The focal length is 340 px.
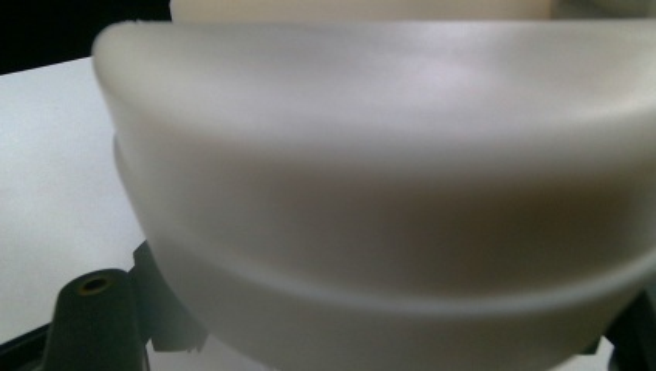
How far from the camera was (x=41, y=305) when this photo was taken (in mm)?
133

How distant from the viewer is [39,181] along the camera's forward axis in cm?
19.2

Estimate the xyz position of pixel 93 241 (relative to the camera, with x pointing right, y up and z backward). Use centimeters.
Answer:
(-11.1, -2.6, -15.9)

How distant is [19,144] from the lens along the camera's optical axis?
8.67 inches

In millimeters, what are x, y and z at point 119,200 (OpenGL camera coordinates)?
(-112, -8, -182)

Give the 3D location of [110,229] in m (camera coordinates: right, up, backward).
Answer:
(-0.107, -0.021, -0.165)

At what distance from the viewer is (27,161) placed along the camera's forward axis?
0.207 metres

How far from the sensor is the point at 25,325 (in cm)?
12.7

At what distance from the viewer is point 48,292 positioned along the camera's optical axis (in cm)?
13.7

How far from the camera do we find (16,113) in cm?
25.3

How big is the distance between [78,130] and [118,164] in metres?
0.062

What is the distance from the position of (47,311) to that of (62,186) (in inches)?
3.40

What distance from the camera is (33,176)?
19.6 cm

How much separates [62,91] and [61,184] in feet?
0.465

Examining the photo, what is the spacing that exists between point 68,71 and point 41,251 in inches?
9.54

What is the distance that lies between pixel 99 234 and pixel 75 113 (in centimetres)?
14.7

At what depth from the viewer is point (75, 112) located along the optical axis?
25.7cm

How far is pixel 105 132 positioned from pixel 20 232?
0.095 meters
